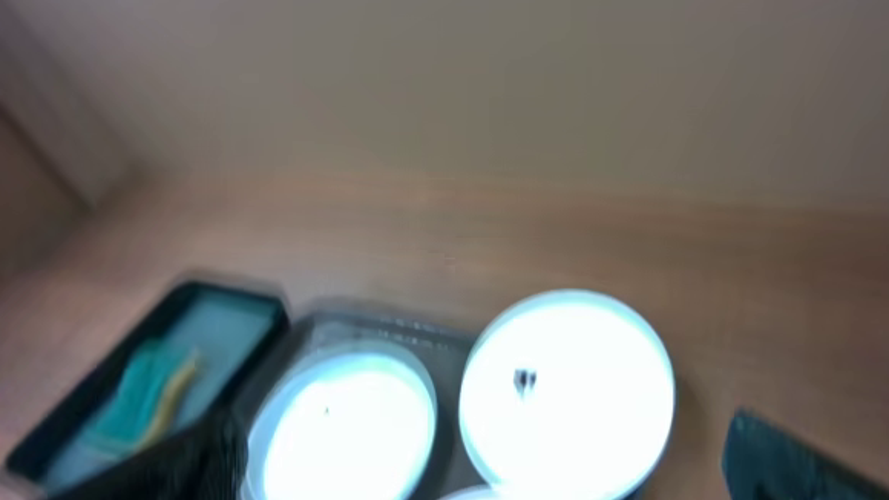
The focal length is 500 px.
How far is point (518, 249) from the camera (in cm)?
62.4
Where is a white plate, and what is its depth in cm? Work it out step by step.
Position in the image: (566, 436)
Opposite edges: (468, 364), (668, 429)
Size in pixels = sqrt((668 - 468)**2 + (429 - 364)**2) = 210 px
Physical size ~ 18.5 cm
Depth = focal length * physical size / size in pixels = 500 * 18.5 / 210 = 44.0 cm
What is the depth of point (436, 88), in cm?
63.4
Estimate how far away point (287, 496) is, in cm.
44.5
